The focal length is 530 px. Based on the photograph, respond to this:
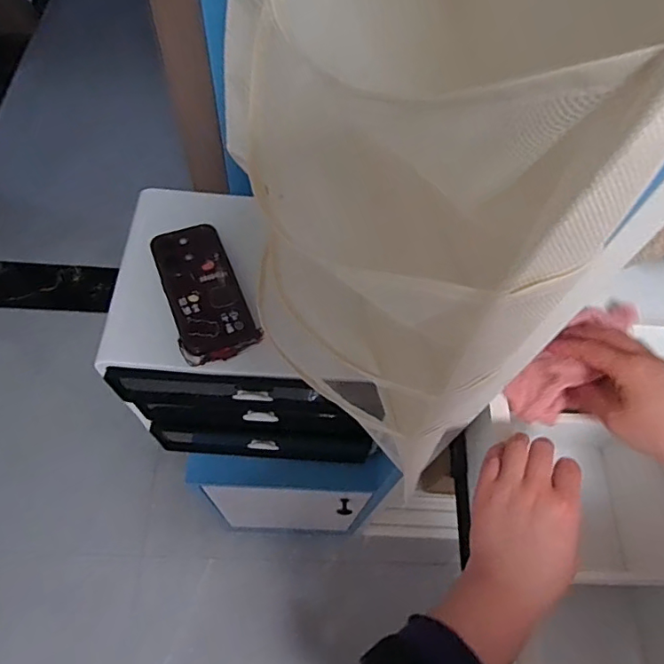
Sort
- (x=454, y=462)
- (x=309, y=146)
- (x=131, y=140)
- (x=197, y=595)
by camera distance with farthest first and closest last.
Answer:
1. (x=131, y=140)
2. (x=197, y=595)
3. (x=454, y=462)
4. (x=309, y=146)

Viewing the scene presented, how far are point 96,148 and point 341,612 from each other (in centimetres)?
152.3

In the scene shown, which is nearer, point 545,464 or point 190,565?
point 545,464

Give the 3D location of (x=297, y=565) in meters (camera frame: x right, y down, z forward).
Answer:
(-0.091, 0.619, 1.401)

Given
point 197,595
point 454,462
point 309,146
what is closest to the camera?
point 309,146

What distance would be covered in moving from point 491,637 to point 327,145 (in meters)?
0.368

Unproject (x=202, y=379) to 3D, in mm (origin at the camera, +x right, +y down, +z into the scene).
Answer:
(-143, 52, 583)

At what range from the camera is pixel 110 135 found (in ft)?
5.315

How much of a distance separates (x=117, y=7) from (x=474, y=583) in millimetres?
1908

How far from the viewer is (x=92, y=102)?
1.631m

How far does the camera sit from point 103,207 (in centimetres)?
162.2

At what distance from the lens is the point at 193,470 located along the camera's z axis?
2.780 ft

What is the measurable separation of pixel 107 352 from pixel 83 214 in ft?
4.077

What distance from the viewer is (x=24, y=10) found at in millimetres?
2061

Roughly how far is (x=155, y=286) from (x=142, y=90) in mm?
1259

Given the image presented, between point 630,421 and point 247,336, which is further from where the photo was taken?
point 247,336

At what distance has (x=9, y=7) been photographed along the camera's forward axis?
2031 mm

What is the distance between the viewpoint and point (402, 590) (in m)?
1.433

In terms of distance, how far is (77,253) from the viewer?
1.618 meters

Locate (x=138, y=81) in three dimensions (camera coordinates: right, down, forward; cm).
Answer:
(-58.7, -75.9, 159.7)

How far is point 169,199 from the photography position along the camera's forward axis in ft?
2.076

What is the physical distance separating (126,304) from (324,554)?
1071mm

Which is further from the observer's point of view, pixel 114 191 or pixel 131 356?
pixel 114 191
